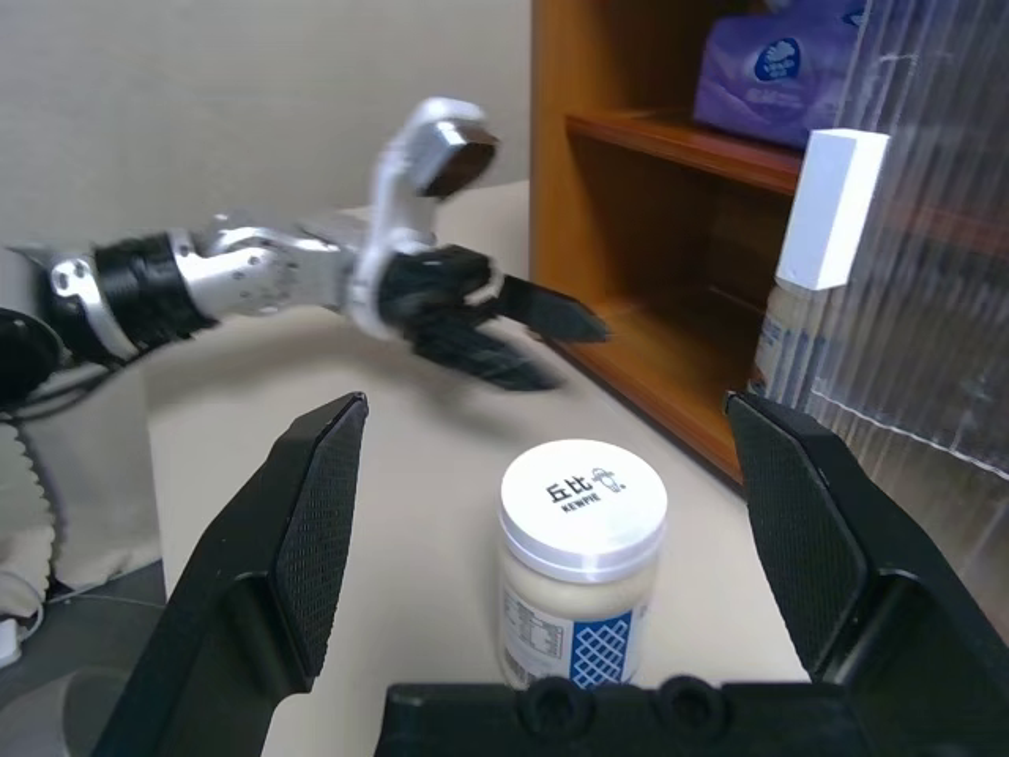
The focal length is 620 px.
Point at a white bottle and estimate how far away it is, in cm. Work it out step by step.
Pixel: (584, 503)
Opposite edges: (499, 563), (655, 565)
Apparent size = √((655 - 499)² + (565 - 563)²) = 156 px
True size ≈ 5.2 cm
Distance from the camera = focal length × true size / apparent size = 620 × 5.2 / 156 = 20.7 cm
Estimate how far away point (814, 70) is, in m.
0.29
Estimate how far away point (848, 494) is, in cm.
7.6
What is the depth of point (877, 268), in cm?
23.7
